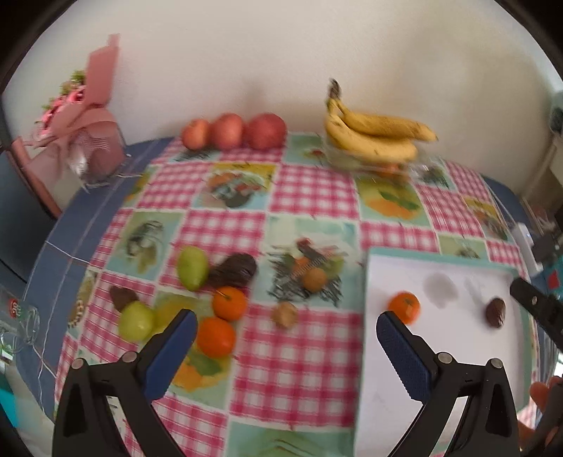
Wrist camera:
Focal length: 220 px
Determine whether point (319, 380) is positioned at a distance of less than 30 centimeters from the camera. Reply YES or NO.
YES.
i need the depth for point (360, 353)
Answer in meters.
0.193
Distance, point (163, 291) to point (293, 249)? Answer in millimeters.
170
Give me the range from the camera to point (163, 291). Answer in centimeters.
23.3
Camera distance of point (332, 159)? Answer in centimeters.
32.0
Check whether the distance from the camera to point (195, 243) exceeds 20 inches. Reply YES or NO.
NO.
